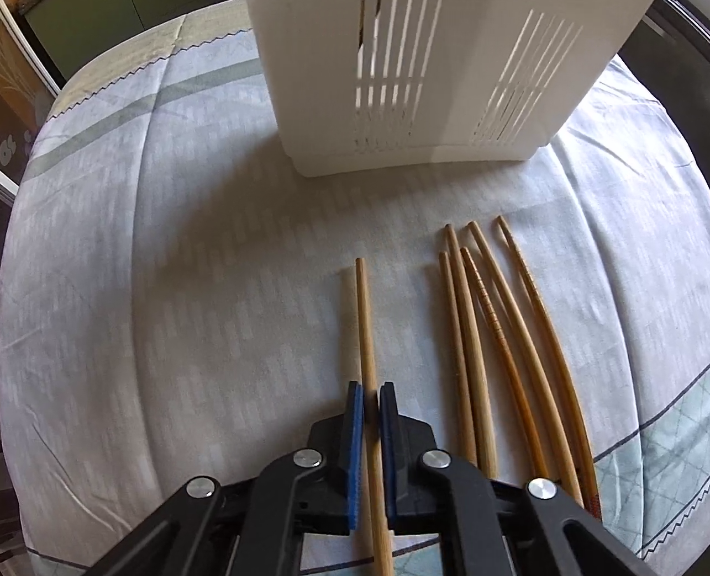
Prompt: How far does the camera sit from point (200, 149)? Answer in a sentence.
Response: Measured from the camera, point (200, 149) is 6.5 inches away.

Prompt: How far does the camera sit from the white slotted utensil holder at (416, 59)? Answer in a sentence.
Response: Measured from the camera, the white slotted utensil holder at (416, 59) is 3.7 inches away.

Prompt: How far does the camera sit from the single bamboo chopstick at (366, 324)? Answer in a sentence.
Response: Measured from the camera, the single bamboo chopstick at (366, 324) is 5.2 inches away.

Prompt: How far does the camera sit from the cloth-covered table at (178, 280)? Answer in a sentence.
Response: Measured from the camera, the cloth-covered table at (178, 280) is 5.6 inches away.

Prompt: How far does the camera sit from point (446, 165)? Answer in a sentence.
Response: Measured from the camera, point (446, 165) is 6.3 inches away.

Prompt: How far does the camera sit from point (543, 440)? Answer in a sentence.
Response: Measured from the camera, point (543, 440) is 4.8 inches away.

